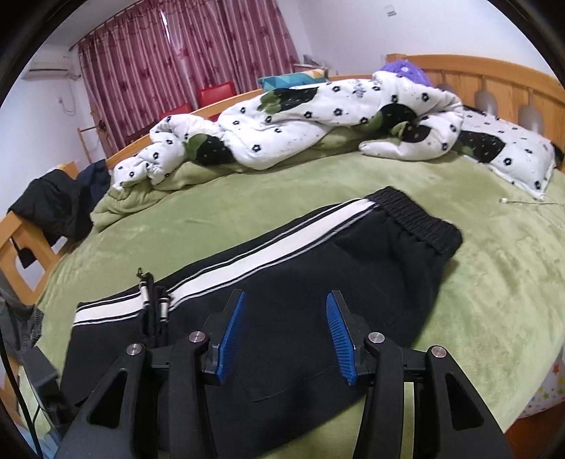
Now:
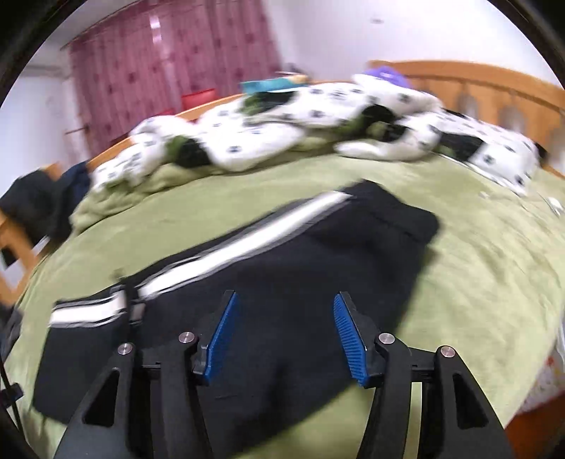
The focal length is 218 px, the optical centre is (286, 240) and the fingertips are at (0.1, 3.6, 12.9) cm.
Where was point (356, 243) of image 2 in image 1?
[380, 252]
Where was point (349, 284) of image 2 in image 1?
[370, 294]
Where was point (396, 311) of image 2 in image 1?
[415, 322]
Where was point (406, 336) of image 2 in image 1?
[421, 344]
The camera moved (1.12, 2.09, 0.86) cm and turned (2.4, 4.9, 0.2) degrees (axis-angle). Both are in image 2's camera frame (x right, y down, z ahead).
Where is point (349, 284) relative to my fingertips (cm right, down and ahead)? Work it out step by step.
Same point in image 1: (370, 294)
Lens distortion: too large to triangulate
Estimated depth ≈ 19.9 cm
Right of the camera ≈ 5.9 cm
Down from the camera ≈ 4.2 cm
Offset = (right, down, depth) − fingertips = (5.9, 4.2, 19.9) − (0.1, 3.6, 12.9) = (5.8, 0.6, 7.0) cm
Between the fingers? no
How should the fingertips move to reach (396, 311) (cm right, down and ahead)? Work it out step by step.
Same point in image 1: (415, 322)
Lens distortion: too large to triangulate
Estimated depth ≈ 17.9 cm
Right of the camera ≈ 10.4 cm
Down from the camera ≈ 6.7 cm
Offset = (right, down, depth) − fingertips = (10.4, 6.7, 17.9) − (0.1, 3.6, 12.9) = (10.3, 3.1, 5.0) cm
Between the fingers? no
